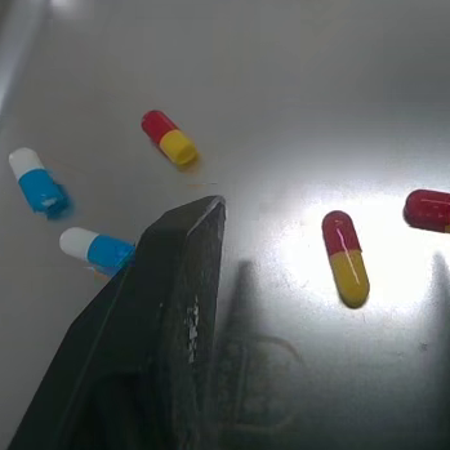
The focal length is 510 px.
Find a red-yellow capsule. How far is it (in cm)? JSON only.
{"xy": [342, 244], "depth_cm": 11.9}
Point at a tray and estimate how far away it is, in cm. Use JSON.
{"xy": [365, 29], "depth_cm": 14.9}
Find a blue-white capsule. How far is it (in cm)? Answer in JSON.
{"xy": [44, 195], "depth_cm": 12.6}
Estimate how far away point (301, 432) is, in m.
0.11
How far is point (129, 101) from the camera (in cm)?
14.5
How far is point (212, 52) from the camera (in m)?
0.15
